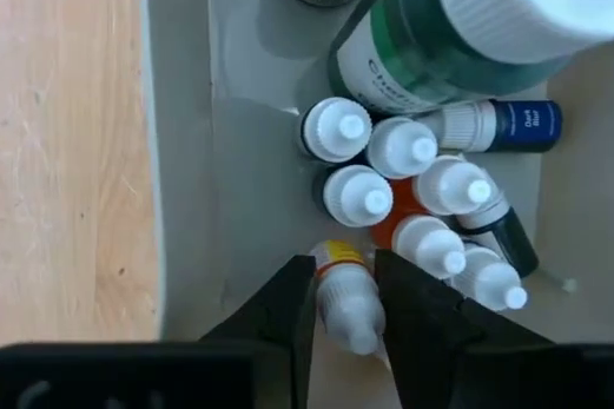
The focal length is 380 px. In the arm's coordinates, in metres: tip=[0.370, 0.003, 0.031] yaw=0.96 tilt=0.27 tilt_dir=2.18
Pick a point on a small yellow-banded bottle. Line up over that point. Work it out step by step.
Small yellow-banded bottle: pixel (349, 294)
Where the gripper would land: (344, 263)
Gap right in the picture ≈ -0.003 m
Gap up in the picture ≈ -0.001 m
Picture right, in the arm's axes = (cos(yaw), sin(yaw)) = (cos(0.96), sin(0.96)) = (0.574, 0.819)
Picture up, in the arm's axes = (-sin(yaw), cos(yaw)) = (-0.819, 0.574)
Move = gap right × picture right + gap up × picture up = -0.003 × (0.574, 0.819) + (-0.001) × (-0.819, 0.574) = (-0.001, -0.003) m
Goal = tip + move = (0.370, 0.003) + (-0.001, -0.003) = (0.369, 0.000) m
Distance to move = √((-0.001)² + (-0.003)²) = 0.003 m
Lined up before moving (within 0.02 m)? 0.003 < 0.02, so yes
